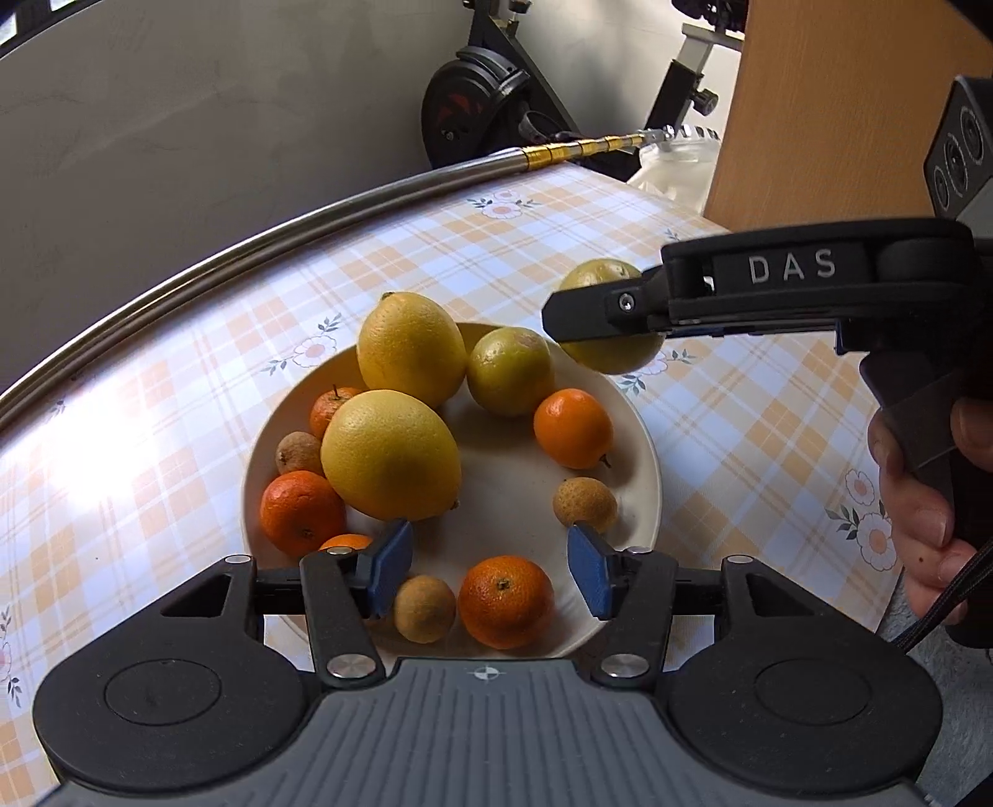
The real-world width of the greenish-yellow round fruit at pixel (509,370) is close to 4.4 cm.
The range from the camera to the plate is 20.0 cm.
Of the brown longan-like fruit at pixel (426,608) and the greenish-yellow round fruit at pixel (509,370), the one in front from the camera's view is the brown longan-like fruit.
